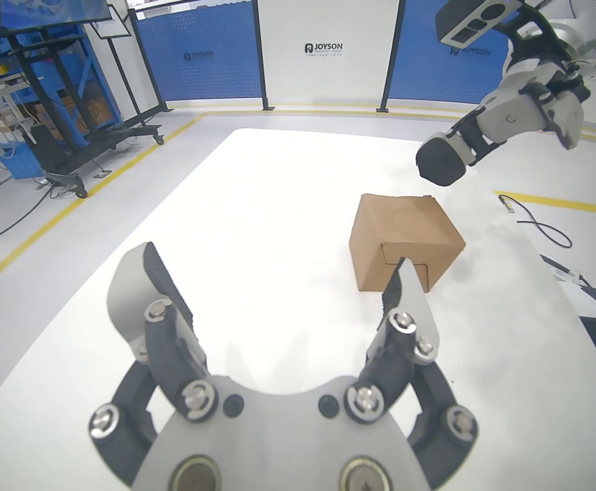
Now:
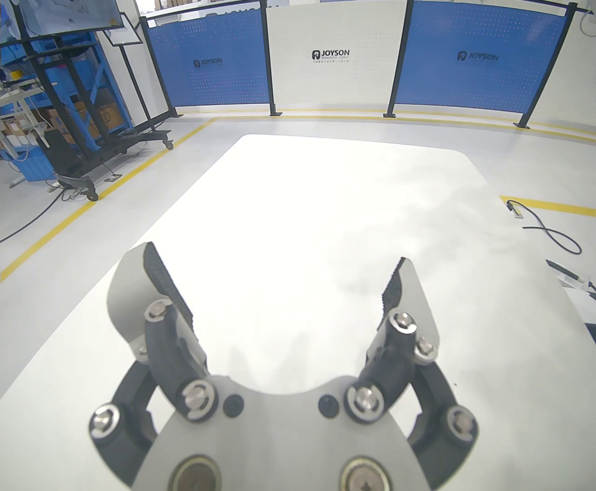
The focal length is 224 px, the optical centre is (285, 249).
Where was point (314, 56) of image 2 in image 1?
[307, 50]
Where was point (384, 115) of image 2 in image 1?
[377, 110]
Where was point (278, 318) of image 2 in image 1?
[275, 318]
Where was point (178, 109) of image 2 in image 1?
[168, 103]
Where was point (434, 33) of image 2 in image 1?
[427, 28]
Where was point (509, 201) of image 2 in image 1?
[501, 195]
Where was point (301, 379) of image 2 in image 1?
[300, 380]
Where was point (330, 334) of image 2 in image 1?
[328, 333]
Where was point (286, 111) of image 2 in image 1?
[279, 106]
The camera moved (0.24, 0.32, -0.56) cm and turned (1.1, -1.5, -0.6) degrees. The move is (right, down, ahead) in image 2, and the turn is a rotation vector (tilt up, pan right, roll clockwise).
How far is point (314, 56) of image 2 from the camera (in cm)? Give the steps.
In image 1: (307, 50)
Lens distortion: too large to triangulate
Estimated depth ≈ 236.7 cm
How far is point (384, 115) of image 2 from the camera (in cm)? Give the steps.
In image 1: (377, 110)
Lens distortion: small
Corrected for the turn = (377, 110) rotated by (-1.1, 1.5, 0.6) degrees = (384, 115)
Parallax in x = 384 − 384 = 0 px, too small to triangulate
Estimated depth ≈ 260.2 cm
